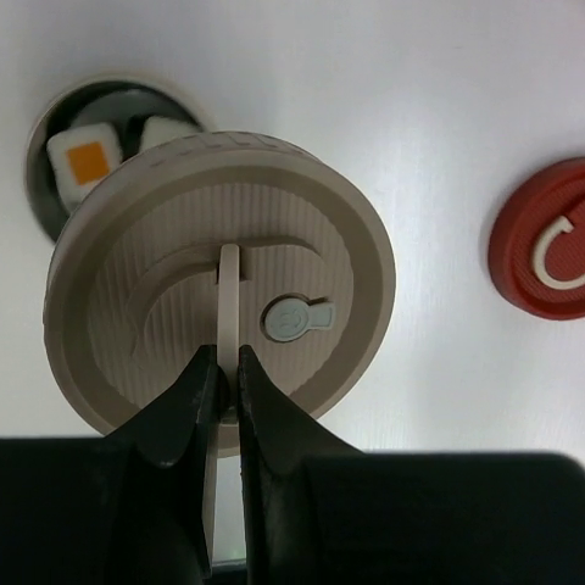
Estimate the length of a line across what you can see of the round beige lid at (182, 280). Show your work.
Actual size ≈ 11.1 cm
Endpoints: (47, 291), (393, 264)
Size in the image = √((393 - 47)² + (291 - 264)²) = 347 px
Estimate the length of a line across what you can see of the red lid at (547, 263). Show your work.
Actual size ≈ 10.8 cm
Endpoints: (547, 167), (547, 317)
Size in the image = 317 - 167 = 150 px
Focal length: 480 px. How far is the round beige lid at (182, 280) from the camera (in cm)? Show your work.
Depth = focal length · actual size / size in the image = 480 · 11.1 / 347 = 15.4 cm
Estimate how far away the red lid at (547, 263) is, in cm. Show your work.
Depth = focal length · actual size / size in the image = 480 · 10.8 / 150 = 34.6 cm
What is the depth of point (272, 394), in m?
0.100
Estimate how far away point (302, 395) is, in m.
0.175
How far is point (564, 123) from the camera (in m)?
0.315
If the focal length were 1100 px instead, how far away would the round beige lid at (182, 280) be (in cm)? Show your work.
Depth = focal length · actual size / size in the image = 1100 · 11.1 / 347 = 35.2 cm
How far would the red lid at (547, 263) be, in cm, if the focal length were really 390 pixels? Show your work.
Depth = focal length · actual size / size in the image = 390 · 10.8 / 150 = 28.1 cm
